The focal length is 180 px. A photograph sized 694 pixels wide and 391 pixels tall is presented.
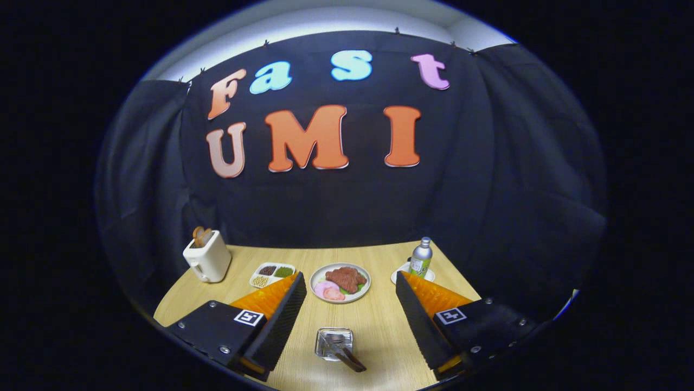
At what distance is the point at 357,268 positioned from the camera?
566 mm

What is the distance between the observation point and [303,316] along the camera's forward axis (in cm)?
38.5

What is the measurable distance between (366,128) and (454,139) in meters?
0.39

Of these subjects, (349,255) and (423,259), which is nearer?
(423,259)

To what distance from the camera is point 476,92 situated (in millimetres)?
498

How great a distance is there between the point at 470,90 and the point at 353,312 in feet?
3.63

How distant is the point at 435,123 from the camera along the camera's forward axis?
60.8 cm

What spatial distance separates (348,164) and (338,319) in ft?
2.01

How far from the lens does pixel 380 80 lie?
1.775 ft

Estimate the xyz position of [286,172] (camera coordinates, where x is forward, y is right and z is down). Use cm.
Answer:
(69.5, -26.7, -14.2)

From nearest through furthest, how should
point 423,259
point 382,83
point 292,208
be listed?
point 423,259
point 382,83
point 292,208

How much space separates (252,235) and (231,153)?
1.585 ft

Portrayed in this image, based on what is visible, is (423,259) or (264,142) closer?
(423,259)

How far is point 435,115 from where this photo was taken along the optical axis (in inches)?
23.41

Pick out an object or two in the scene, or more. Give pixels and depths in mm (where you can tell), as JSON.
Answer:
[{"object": "small square silvery container", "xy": [321, 348]}, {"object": "small white saucer", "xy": [430, 276], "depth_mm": 508}, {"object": "light wooden table", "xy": [373, 326], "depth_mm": 351}]

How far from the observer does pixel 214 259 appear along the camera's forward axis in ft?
1.54

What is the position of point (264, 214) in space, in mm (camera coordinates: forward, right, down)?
(767, -405, 62)

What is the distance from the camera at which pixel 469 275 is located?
2.525 ft
